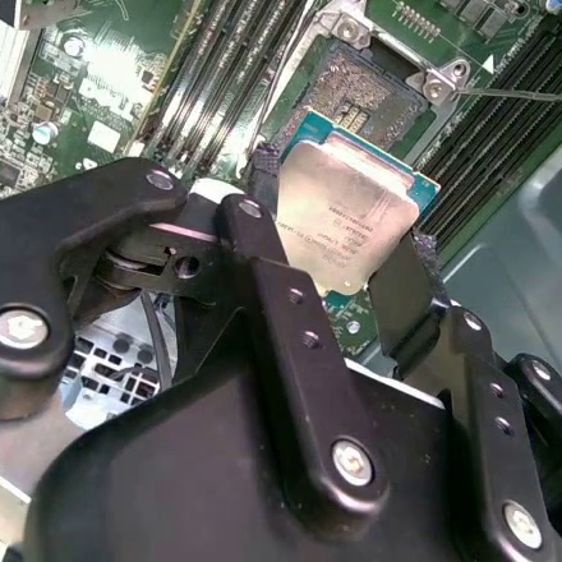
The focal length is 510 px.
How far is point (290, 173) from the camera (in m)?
0.140
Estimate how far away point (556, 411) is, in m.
0.102
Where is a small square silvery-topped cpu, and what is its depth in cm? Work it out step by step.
Location: (344, 216)
Edges: (278, 171), (394, 246)
Apparent size = √((394 - 278)² + (246 - 171)²) = 138 px
True size ≈ 4.1 cm
Distance = focal length × true size / apparent size = 510 × 4.1 / 138 = 15.2 cm
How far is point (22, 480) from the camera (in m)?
0.056
